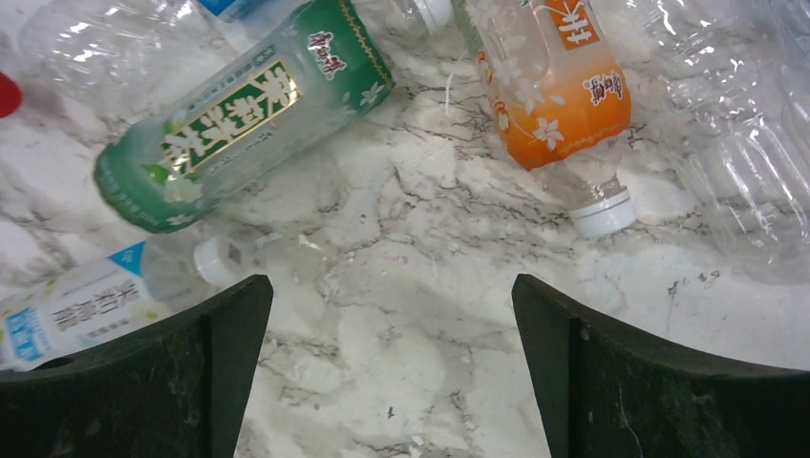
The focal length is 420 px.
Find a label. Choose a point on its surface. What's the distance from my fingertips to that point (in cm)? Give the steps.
Where the fingertips would meet: at (389, 282), depth ≈ 14.9 cm
Label: at (552, 76), depth ≈ 18.4 cm
Ahead = object depth - fingertip depth = 18.4 - 14.9 = 3.5 cm
Right of the fingertips ≈ 7.1 cm
Down from the fingertips ≈ -8.8 cm
Straight-line distance = √(ahead² + right² + down²) = √(3.5² + 7.1² + (-8.8)²) = 11.8 cm
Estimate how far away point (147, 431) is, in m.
0.079
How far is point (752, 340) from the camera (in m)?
0.240
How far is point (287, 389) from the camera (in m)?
0.294
